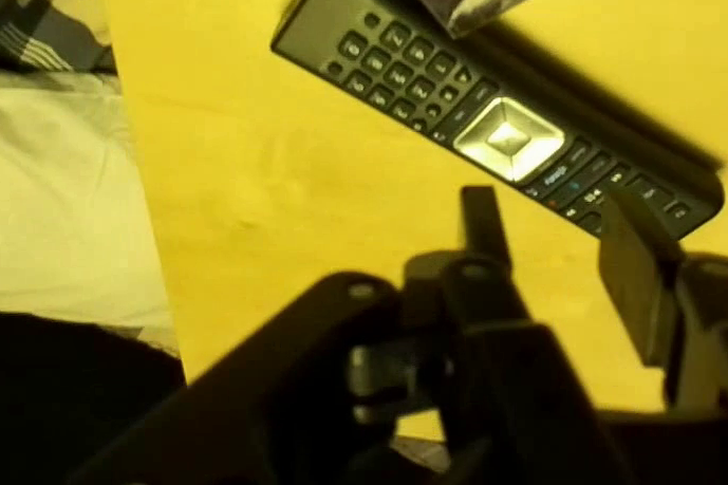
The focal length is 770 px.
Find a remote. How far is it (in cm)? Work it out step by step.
Pixel: (452, 87)
Endpoints: (473, 163), (530, 65)
Size in pixels = √((530 - 473)² + (163 - 65)²) = 113 px
Real size ≈ 4.5 cm
Depth = focal length · real size / size in pixels = 770 · 4.5 / 113 = 30.7 cm
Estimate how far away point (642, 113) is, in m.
0.32
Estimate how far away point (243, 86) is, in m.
0.33
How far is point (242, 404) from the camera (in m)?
0.10
